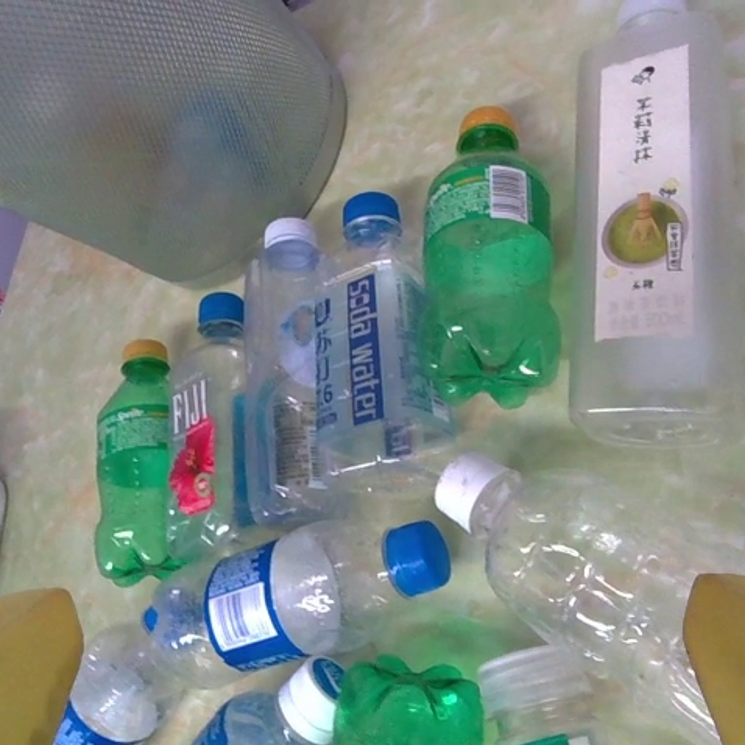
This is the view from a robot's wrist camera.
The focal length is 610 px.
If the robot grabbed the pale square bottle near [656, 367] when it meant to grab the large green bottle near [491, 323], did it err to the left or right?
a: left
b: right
b
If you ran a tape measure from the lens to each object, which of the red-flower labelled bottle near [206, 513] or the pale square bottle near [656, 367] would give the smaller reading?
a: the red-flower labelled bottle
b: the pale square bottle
b
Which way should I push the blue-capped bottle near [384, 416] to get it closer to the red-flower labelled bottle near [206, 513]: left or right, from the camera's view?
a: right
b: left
b
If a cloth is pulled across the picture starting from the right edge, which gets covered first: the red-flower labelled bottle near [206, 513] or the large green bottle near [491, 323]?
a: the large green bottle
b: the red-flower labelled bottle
a
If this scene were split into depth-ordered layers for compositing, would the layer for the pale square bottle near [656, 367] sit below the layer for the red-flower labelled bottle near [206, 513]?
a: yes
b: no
b
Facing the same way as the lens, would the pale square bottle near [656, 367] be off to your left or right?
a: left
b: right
b
